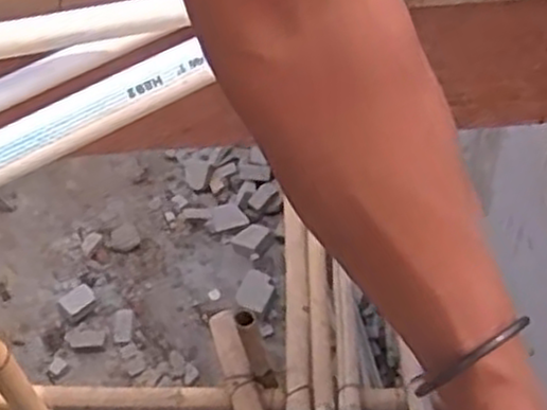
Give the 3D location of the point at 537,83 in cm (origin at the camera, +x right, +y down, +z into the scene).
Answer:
(25.9, -12.0, 77.9)

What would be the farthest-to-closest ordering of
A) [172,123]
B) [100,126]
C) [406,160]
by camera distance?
[172,123]
[100,126]
[406,160]

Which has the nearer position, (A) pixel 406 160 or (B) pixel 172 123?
(A) pixel 406 160

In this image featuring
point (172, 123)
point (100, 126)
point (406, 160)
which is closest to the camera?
point (406, 160)

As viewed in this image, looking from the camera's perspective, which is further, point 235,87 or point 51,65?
point 51,65

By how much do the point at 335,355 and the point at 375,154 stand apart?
1.828m

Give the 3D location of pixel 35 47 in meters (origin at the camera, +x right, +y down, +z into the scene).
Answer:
(-0.151, -0.100, 0.505)

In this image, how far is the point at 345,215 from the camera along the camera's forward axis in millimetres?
341

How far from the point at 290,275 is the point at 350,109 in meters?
1.978

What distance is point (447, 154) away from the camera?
1.083 ft

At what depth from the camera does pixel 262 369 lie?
2.078 m

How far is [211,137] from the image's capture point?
80.3 centimetres

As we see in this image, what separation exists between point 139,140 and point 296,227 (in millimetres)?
1578

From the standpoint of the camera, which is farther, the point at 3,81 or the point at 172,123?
the point at 172,123

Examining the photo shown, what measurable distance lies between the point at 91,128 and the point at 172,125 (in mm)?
302

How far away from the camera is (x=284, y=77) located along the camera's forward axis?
12.43 inches

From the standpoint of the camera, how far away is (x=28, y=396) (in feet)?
5.159

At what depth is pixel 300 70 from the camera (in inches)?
12.34

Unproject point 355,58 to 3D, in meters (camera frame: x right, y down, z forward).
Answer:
(0.032, -0.057, 0.311)

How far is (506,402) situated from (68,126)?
319 millimetres

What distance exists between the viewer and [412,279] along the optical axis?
1.114ft

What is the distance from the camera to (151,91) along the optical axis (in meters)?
0.523

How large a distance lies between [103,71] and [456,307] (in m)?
0.296
